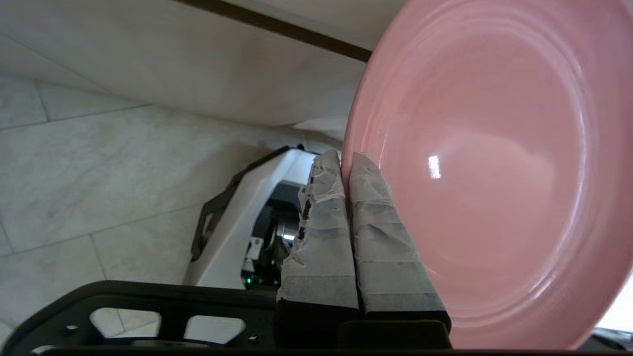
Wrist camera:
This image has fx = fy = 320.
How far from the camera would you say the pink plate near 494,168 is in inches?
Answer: 6.9 inches
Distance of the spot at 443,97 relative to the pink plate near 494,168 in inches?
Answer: 2.0 inches
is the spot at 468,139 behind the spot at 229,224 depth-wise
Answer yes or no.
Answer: no
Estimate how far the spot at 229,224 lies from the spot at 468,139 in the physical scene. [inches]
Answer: 27.7 inches
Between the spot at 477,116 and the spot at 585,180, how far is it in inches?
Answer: 3.3 inches
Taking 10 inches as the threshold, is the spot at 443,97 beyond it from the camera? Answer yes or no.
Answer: no
